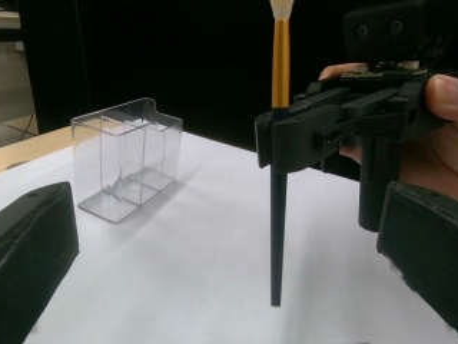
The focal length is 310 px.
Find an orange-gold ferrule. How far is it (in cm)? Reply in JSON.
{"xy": [281, 53], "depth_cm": 12.9}
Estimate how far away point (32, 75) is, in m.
1.184
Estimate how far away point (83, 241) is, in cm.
29.5
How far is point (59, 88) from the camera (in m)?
1.277
